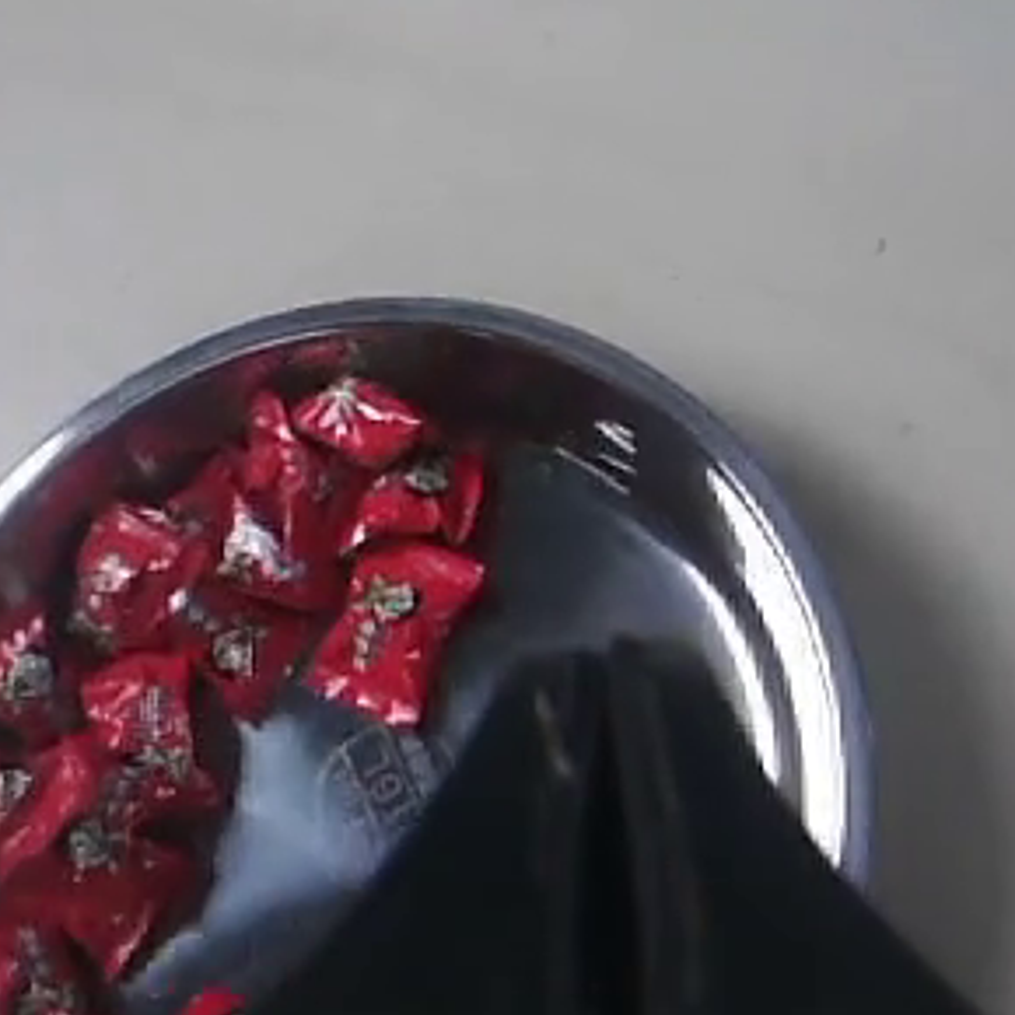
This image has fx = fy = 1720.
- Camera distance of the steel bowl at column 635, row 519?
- Looks like 43.6 cm.
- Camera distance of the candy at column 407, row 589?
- Looks like 42.3 cm.
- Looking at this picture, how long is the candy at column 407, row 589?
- About 4.2 cm, I think.
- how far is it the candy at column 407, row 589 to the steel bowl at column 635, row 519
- That's roughly 6.0 cm.
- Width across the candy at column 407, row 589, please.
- The candy at column 407, row 589: about 2.5 cm.
